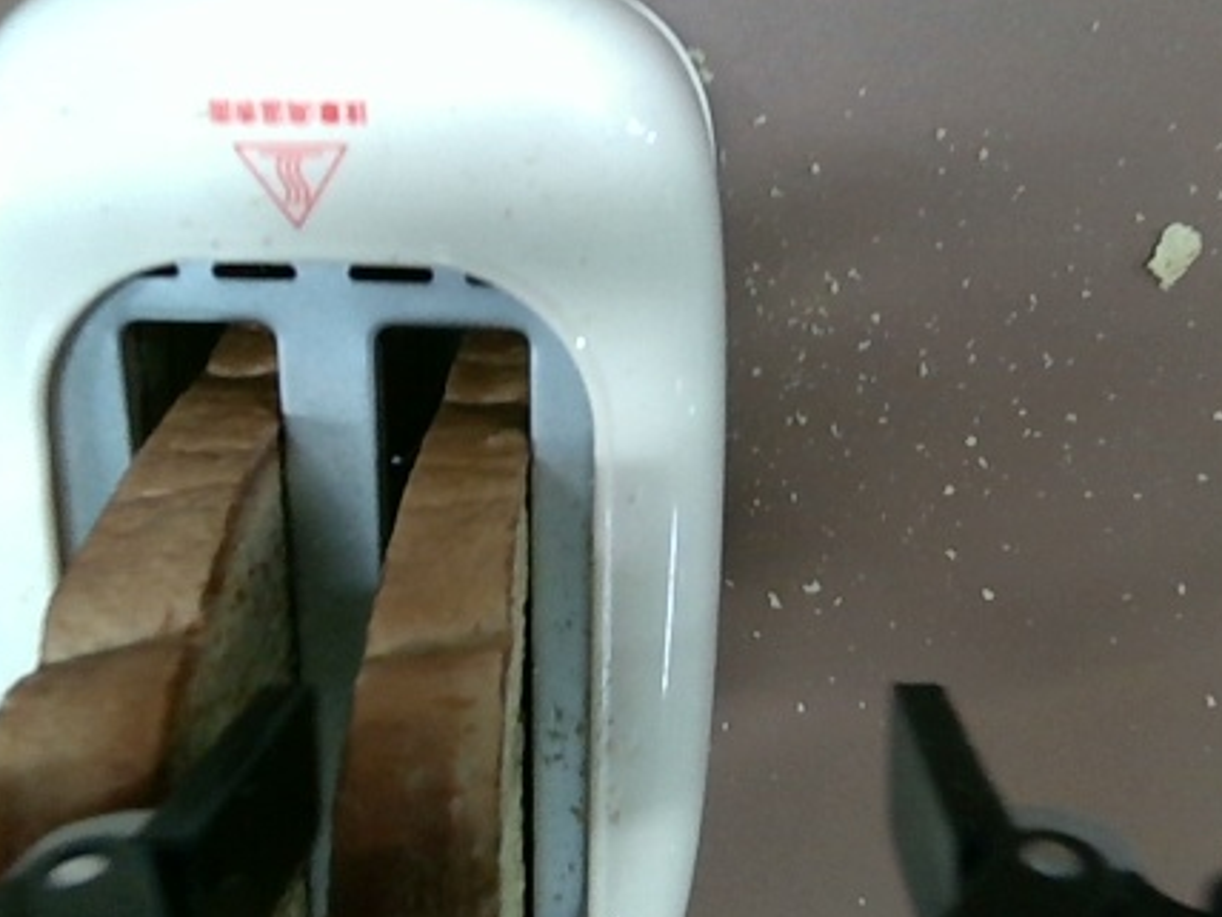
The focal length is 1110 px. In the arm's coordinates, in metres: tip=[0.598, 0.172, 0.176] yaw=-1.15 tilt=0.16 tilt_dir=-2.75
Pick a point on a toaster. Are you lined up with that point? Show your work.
Toaster: pixel (326, 175)
Spot straight below the gripper: (612, 648)
Offset right in the image: about -0.041 m
Offset up in the image: about 0.078 m
Image right, in the arm's axes = (cos(yaw), sin(yaw)) = (cos(-1.15), sin(-1.15)) = (0.408, -0.913)
Image up, in the arm's axes = (-sin(yaw), cos(yaw)) = (0.913, 0.408)
Move = offset right * image right + offset up * image up = -0.041 * (0.408, -0.913) + 0.078 * (0.913, 0.408) = (0.054, 0.069) m
New position = tip + move = (0.598, 0.172) + (0.054, 0.069) = (0.652, 0.241) m
Distance to move = sqrt(0.054^2 + 0.069^2) = 0.088 m
Lined up (within 0.02 m)? 0.088 >= 0.02, so no
